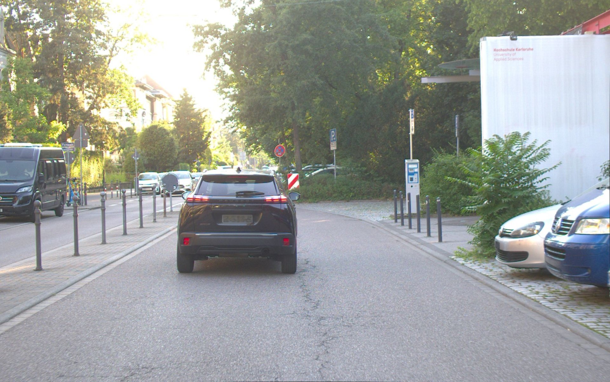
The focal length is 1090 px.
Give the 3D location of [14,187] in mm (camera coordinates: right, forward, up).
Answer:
(-9220, 34792, -12)

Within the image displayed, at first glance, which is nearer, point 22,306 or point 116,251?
point 22,306

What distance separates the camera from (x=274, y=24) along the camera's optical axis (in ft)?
161

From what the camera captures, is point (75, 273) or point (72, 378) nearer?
point (72, 378)

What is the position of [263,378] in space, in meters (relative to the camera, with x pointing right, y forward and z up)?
(-0.29, 8.08, -1.40)

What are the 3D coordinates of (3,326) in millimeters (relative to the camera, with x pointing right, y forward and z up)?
(-2904, 10568, -1338)

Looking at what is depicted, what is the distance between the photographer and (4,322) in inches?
420

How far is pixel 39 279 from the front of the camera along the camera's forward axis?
48.7ft

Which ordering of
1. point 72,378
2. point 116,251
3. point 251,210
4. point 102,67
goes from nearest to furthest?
point 72,378 < point 251,210 < point 116,251 < point 102,67

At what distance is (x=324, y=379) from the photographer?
799cm

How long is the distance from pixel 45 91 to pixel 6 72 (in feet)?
17.4

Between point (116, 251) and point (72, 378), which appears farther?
point (116, 251)

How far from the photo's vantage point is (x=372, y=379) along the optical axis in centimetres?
798

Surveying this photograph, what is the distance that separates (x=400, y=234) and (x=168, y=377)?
1846 cm

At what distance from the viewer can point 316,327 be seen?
34.8ft

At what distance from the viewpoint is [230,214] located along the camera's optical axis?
49.2 feet

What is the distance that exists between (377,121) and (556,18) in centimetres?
1832

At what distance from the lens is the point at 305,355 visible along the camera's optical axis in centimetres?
903

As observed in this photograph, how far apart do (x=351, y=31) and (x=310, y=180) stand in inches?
283

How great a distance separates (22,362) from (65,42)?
2858 inches

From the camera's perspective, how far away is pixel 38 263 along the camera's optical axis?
1798 cm

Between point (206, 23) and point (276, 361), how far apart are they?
44354mm

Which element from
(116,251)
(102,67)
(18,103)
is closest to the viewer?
(116,251)
